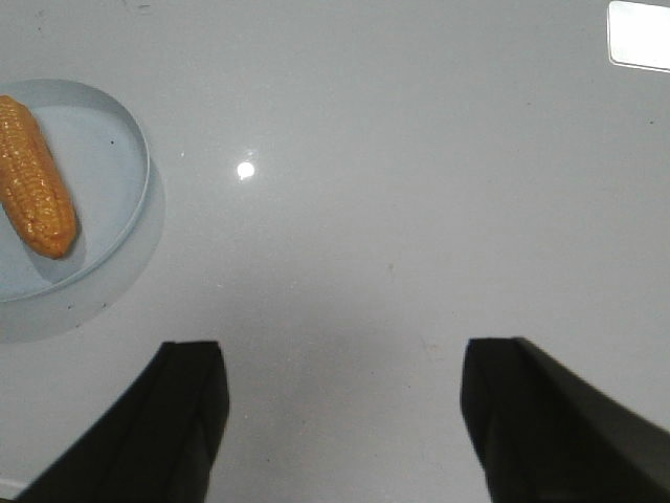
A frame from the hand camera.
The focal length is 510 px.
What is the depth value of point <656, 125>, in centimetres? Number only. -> 42.6
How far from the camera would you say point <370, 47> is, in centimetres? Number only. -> 45.7
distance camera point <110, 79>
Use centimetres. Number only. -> 44.0
